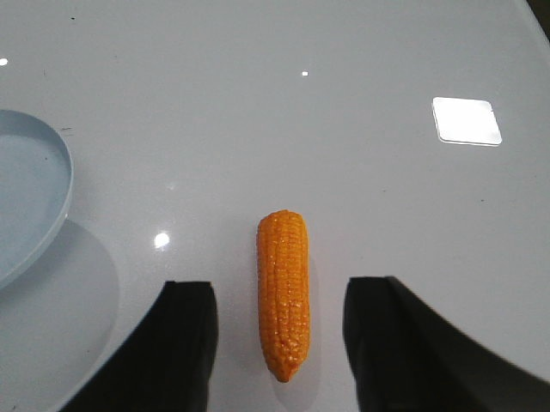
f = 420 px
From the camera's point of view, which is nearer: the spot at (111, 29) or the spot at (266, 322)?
The spot at (266, 322) is in front.
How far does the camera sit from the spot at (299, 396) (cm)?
Depth: 31.6 centimeters.
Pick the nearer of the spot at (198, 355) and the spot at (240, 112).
It's the spot at (198, 355).
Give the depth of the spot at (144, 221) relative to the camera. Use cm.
Somewhere near 40.0 centimeters.
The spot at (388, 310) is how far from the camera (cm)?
I'd say 10.2 centimeters.
